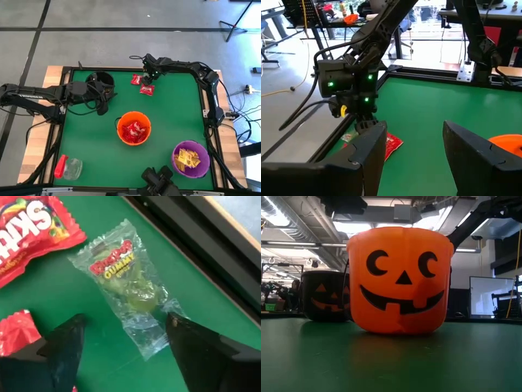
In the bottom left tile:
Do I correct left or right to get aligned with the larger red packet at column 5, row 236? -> left
